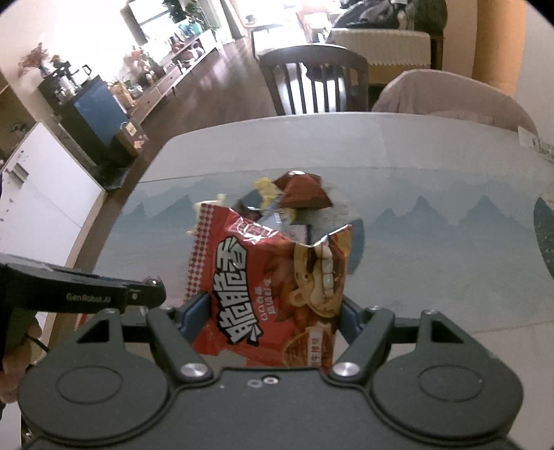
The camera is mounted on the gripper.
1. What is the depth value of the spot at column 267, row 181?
17.7in.
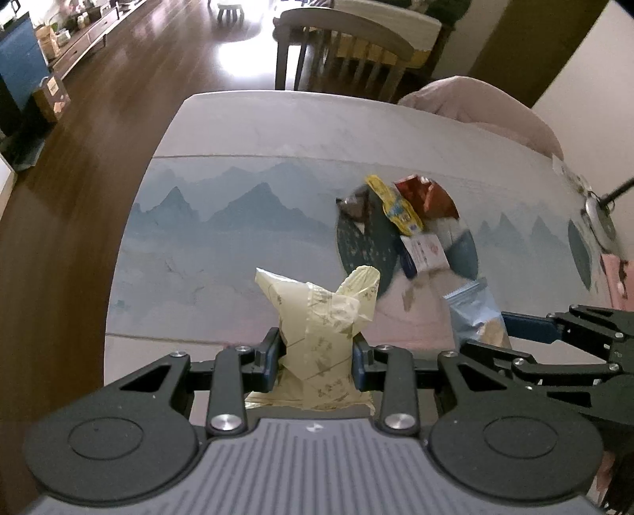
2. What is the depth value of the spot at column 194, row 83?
59.8in.
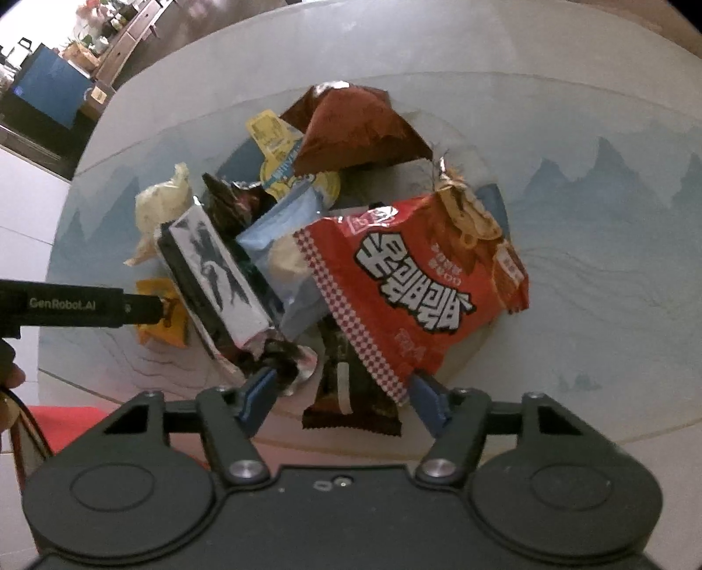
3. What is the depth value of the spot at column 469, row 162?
7.7in.
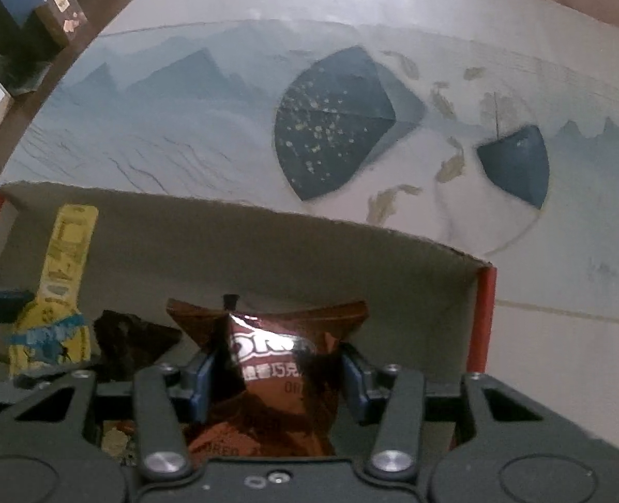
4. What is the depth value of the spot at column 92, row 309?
9.7in.
